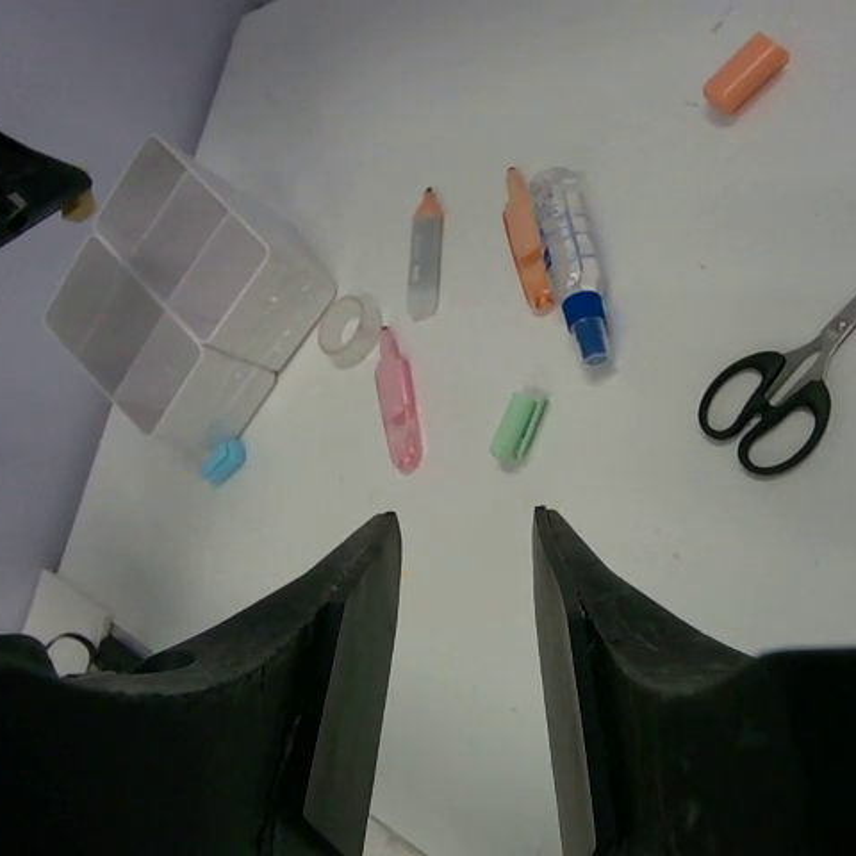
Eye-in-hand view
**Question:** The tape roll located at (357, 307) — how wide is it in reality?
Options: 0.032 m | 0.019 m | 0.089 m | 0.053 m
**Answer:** 0.053 m

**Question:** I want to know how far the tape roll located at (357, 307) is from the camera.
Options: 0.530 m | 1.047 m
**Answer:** 0.530 m

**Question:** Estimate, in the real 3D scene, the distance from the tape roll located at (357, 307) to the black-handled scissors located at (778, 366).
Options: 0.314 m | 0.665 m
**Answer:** 0.314 m

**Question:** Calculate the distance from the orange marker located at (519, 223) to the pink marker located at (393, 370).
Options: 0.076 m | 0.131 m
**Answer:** 0.131 m

